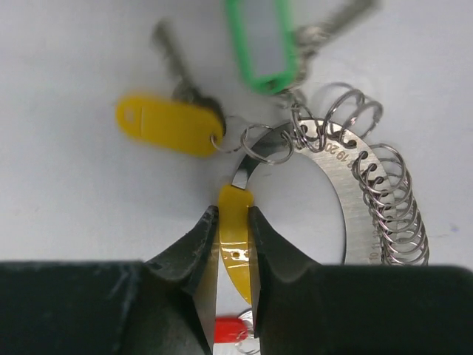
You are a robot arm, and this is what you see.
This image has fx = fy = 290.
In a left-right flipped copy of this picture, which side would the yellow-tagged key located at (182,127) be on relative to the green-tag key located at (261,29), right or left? Right.
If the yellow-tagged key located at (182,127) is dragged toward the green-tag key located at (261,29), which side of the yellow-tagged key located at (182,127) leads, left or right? Right.
